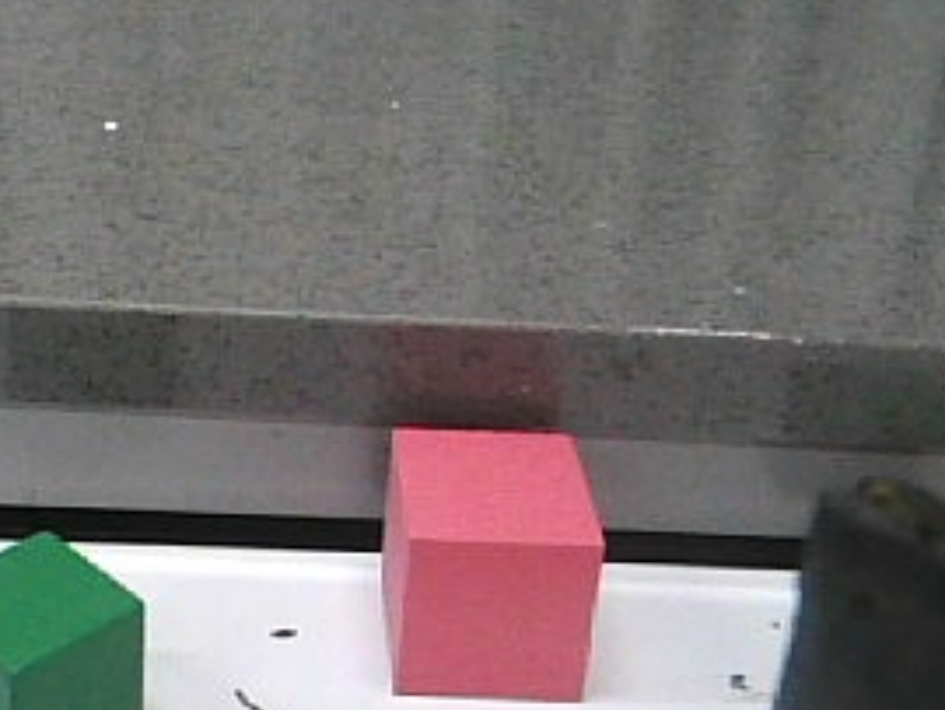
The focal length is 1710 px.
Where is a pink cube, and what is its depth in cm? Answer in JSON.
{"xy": [495, 543], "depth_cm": 50.9}
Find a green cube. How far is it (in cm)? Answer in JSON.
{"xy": [36, 638], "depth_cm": 47.9}
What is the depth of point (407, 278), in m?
0.586
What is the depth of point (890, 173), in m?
0.686
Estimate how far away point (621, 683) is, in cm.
54.6
